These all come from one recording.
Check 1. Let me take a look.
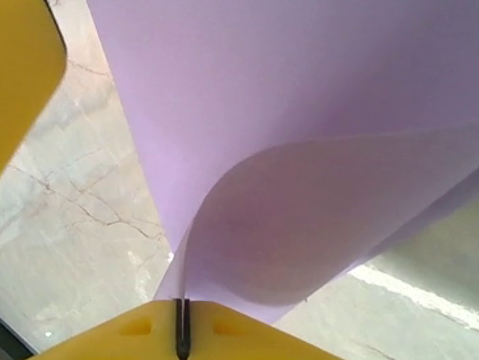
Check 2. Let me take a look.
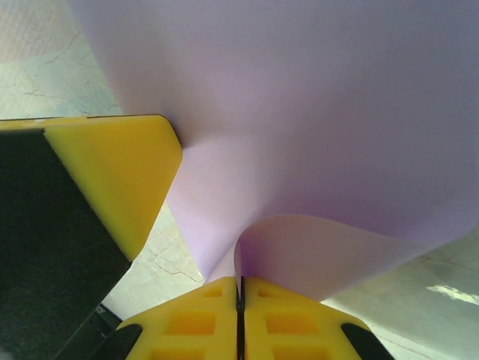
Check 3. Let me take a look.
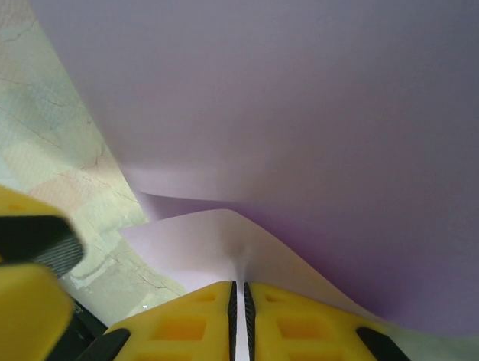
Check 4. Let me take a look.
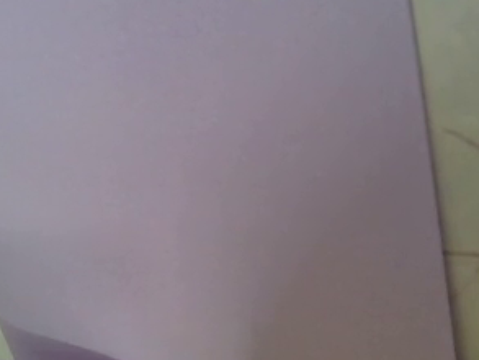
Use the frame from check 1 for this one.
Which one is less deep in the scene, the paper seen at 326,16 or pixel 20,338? The paper seen at 326,16
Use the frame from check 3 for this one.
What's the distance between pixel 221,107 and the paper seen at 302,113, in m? Approximately 0.018 m
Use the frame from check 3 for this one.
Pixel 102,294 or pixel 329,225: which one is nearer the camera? Pixel 329,225
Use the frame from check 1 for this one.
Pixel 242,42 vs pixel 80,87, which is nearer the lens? Pixel 242,42
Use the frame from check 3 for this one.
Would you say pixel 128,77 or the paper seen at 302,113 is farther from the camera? Pixel 128,77
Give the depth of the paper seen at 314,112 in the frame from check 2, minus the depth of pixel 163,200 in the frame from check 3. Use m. -0.034 m
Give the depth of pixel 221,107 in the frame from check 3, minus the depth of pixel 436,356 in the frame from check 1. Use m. -0.043 m
